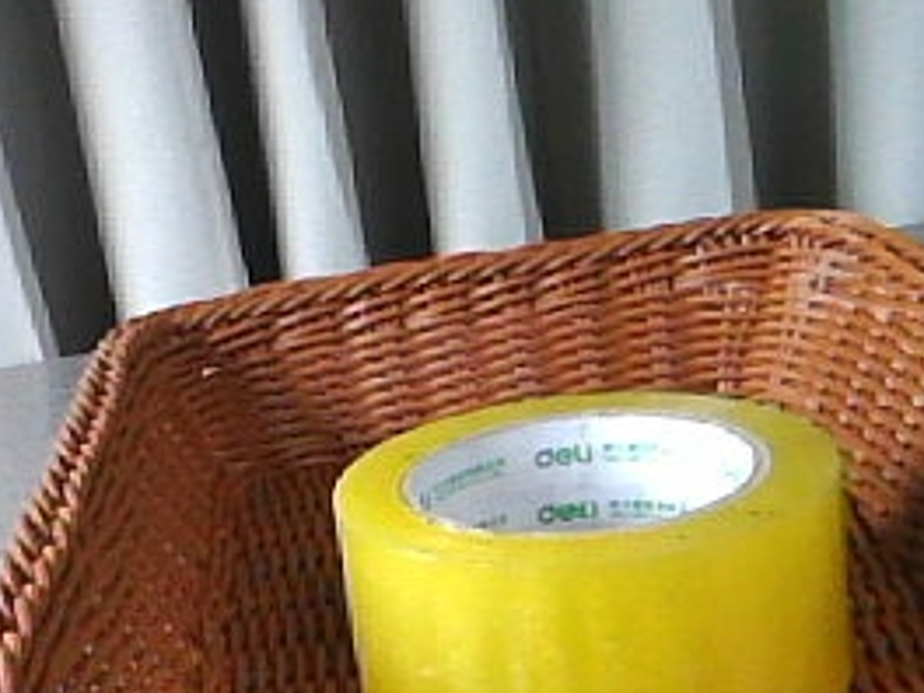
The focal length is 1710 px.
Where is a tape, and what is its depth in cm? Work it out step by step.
Location: (593, 575)
Edge pixels: (353, 609), (845, 538)
Span in the image = sqrt((845 - 353)^2 + (609 - 538)^2) = 497 px
Actual span: about 10.3 cm
Distance = focal length * actual span / span in the image = 1710 * 10.3 / 497 = 35.4 cm
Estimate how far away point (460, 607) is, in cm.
34.6
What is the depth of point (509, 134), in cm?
75.4
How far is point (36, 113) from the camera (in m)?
0.775
